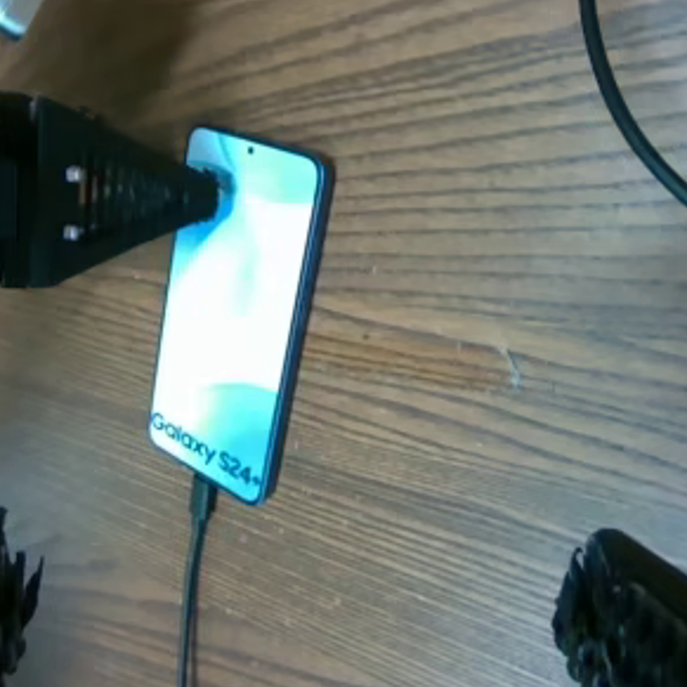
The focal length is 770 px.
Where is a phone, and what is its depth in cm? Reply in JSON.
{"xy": [244, 263], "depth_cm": 33.2}
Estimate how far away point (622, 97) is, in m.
0.24
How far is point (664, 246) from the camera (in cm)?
24.2
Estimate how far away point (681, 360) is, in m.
0.24
